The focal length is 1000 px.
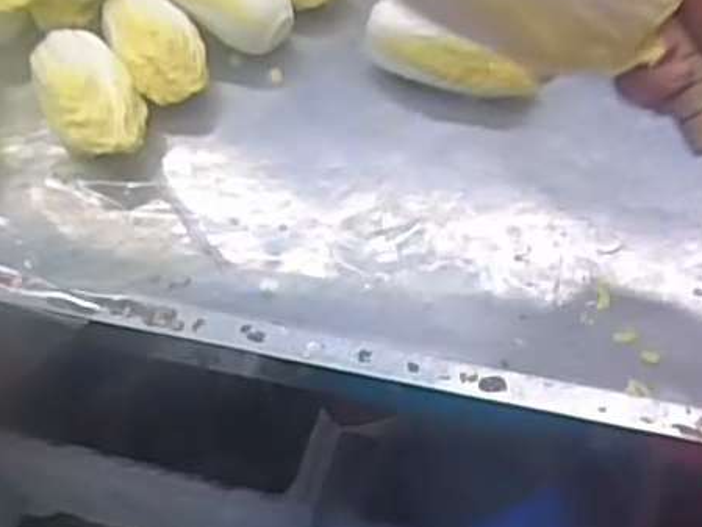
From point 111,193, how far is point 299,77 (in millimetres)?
155

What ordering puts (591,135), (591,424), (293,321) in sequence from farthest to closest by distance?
(591,135) → (293,321) → (591,424)

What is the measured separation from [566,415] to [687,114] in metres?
0.17

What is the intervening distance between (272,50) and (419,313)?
243mm

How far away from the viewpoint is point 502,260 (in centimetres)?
60.9

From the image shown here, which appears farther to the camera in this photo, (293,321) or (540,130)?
(540,130)

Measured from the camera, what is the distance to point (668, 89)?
0.48 metres

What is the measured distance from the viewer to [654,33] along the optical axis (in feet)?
1.50

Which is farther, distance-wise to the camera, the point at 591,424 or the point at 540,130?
the point at 540,130

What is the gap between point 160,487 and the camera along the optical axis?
3.007 feet

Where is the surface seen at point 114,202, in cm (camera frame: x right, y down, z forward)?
(-15.2, -3.9, 66.9)

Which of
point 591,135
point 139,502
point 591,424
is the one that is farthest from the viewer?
point 139,502

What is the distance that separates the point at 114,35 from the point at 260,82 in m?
0.10

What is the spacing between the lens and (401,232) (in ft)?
2.07

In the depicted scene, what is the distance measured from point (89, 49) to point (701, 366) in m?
0.45

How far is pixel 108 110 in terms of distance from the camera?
652 millimetres

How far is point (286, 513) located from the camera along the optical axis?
2.983 ft

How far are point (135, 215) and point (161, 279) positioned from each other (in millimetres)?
57

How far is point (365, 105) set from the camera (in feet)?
2.31

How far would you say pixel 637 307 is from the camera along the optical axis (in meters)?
0.58

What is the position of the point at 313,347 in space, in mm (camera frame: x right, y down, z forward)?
(-20, 48, 559)

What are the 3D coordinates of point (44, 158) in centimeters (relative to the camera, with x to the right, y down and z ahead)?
(-20.2, -6.8, 68.9)
